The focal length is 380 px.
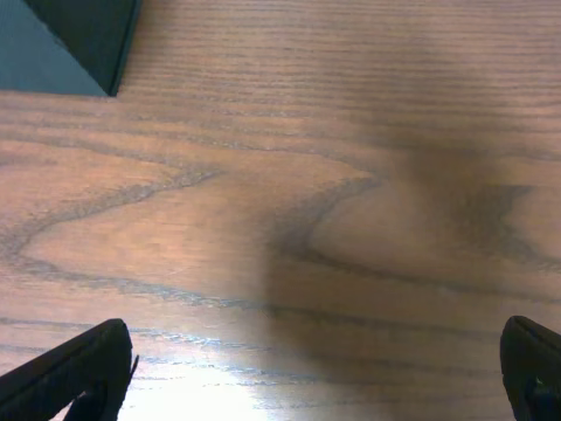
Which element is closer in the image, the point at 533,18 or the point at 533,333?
the point at 533,333

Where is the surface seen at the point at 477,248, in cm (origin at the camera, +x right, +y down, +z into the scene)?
(9.6, 1.9, 17.7)

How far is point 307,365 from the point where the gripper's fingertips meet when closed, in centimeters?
8.3

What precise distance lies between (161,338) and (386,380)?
10.3 centimetres

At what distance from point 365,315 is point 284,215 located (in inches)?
2.41

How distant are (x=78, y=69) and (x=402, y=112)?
0.538ft

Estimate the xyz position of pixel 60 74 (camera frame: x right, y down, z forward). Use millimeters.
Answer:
(-109, -68, 195)

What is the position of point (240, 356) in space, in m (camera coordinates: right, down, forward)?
(-0.018, 0.066, 0.174)

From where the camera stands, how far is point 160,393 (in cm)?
17.2

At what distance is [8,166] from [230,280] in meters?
0.133

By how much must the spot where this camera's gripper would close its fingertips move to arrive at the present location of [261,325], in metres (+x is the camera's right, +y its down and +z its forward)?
(-0.016, 0.019, 0.082)

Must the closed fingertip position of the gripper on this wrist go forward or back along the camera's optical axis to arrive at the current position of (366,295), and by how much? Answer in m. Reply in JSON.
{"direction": "forward", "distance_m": 0.081}

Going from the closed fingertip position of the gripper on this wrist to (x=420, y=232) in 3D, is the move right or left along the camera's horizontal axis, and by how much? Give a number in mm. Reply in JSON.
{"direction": "right", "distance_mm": 62}

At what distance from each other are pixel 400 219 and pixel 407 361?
66 millimetres

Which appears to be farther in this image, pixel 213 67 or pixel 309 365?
pixel 213 67

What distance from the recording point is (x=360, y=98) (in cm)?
20.4

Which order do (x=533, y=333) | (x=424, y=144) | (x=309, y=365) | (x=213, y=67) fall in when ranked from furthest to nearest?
1. (x=213, y=67)
2. (x=424, y=144)
3. (x=309, y=365)
4. (x=533, y=333)

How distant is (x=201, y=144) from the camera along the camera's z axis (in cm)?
20.4

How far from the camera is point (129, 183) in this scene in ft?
0.659

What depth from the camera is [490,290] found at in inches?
6.76

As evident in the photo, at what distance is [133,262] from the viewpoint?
18.9 cm

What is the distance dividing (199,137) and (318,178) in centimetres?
6.7

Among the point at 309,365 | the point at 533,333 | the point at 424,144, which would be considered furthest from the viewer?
the point at 424,144

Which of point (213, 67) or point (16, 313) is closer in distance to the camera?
point (16, 313)

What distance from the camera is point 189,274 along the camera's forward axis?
0.608ft

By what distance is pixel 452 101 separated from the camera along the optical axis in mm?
200

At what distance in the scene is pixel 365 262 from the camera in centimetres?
18.0
